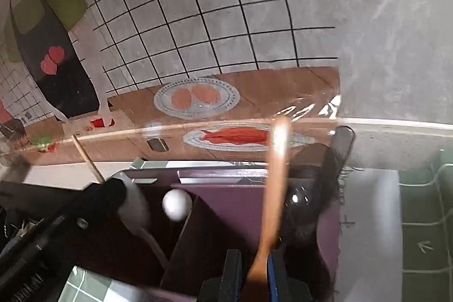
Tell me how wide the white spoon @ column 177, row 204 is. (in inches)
About 0.9 inches, judging by the image.
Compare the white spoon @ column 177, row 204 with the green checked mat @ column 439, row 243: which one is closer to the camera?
Closer: the white spoon
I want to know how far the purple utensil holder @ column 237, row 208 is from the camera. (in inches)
Depth: 7.1 inches.
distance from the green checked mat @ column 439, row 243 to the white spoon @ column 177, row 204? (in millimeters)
approx 229 millimeters
